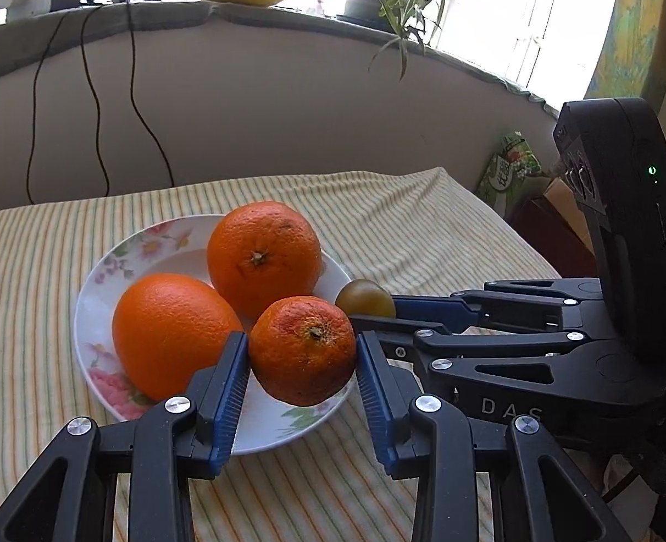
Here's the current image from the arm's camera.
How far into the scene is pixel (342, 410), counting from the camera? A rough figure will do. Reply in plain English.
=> Approximately 19 centimeters.
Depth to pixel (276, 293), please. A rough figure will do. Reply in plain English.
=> Approximately 19 centimeters.
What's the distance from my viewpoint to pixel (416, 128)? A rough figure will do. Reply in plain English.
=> 61 centimeters from the camera.
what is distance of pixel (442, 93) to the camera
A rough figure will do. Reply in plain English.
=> The depth is 58 centimeters.
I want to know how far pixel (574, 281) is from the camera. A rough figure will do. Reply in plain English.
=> It's roughly 15 centimeters from the lens.
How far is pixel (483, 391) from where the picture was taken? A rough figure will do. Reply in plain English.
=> Around 9 centimeters.
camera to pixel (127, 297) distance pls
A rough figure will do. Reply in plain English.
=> The camera is 14 centimeters from pixel (127, 297).
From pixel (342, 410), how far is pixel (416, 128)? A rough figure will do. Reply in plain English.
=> About 58 centimeters apart.
